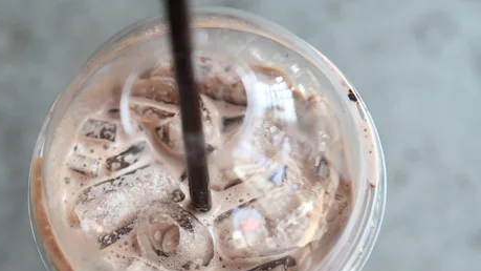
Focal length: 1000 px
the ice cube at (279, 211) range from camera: 268 millimeters
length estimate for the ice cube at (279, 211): 37 millimeters
